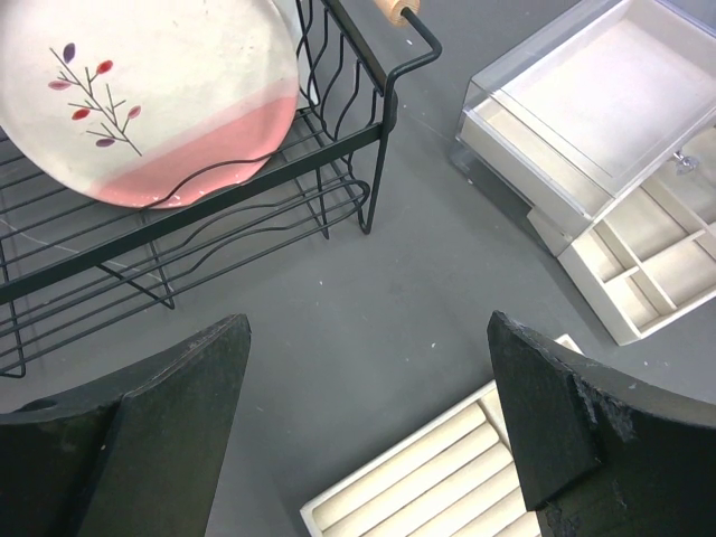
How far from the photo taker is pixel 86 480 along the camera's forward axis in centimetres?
6.6

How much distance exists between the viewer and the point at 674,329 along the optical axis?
35.3cm

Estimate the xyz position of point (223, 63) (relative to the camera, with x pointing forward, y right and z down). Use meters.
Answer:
(0.326, -0.106, -0.155)

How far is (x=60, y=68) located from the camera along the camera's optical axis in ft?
0.931

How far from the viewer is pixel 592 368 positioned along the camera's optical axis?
95mm

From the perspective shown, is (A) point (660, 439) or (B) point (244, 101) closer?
(A) point (660, 439)

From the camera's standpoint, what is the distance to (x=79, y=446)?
0.211ft

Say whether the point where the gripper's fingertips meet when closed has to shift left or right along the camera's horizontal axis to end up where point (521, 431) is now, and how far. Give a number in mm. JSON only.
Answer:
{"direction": "right", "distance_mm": 42}

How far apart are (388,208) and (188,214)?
20.5cm

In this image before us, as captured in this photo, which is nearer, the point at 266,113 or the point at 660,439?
the point at 660,439

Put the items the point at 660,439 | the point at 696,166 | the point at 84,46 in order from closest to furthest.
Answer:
the point at 660,439, the point at 84,46, the point at 696,166

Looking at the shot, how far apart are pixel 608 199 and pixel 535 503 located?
28.3cm

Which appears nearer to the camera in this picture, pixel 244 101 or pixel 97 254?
pixel 97 254

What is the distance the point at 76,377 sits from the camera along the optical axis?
1.124ft

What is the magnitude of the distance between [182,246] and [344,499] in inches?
9.50

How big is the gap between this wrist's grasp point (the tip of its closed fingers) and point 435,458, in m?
0.202

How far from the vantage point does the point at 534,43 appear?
0.350 meters

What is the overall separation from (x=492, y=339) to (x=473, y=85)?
268 mm

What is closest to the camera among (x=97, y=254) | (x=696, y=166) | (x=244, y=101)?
(x=97, y=254)

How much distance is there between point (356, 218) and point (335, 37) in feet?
0.750

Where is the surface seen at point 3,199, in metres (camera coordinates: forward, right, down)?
(0.400, -0.333, -0.064)

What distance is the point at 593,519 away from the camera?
3.16 inches

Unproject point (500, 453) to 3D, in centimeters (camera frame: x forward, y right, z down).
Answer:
(30.8, 9.7, 13.1)

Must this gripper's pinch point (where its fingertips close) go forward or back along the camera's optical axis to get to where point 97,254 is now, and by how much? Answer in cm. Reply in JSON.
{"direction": "forward", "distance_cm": 7.5}

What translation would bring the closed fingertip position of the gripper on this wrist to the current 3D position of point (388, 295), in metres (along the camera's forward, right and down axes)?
(0.218, 0.020, 0.003)

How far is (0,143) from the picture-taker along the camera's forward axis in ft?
1.388

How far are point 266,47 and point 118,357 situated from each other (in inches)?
10.66
